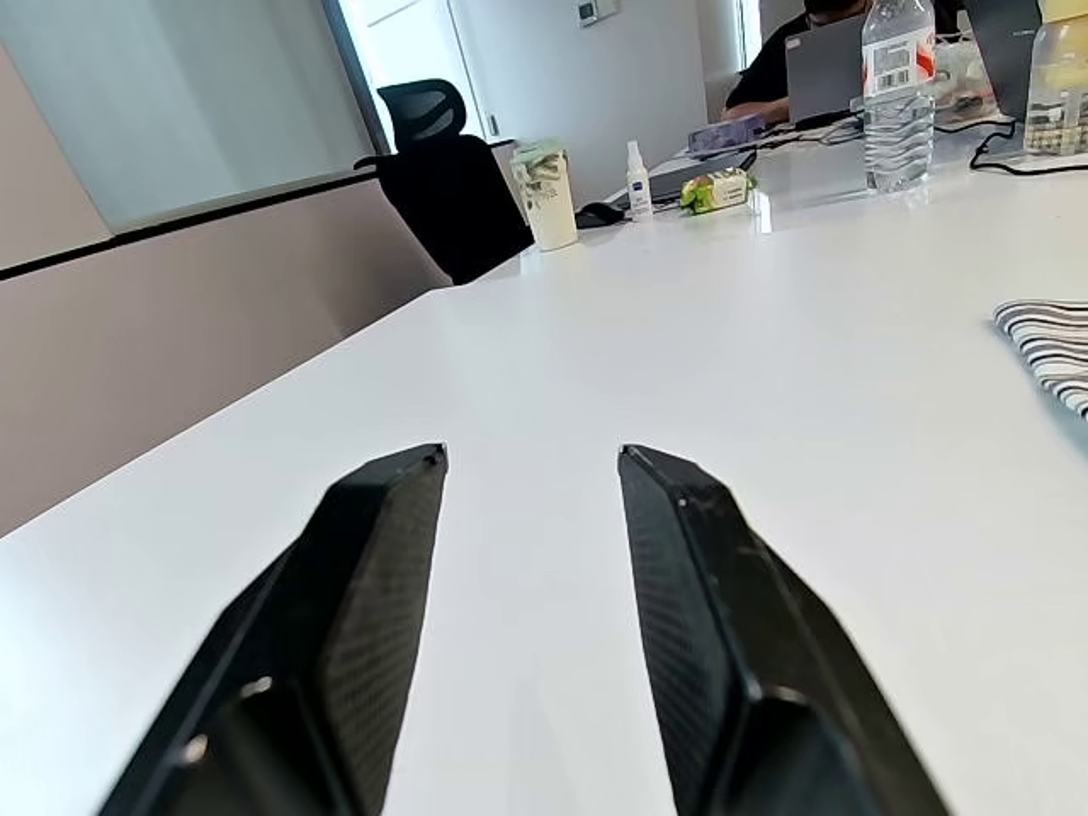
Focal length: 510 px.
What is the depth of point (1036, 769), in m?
0.12
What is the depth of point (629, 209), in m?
0.94
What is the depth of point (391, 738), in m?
0.07
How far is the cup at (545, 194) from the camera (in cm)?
81.2
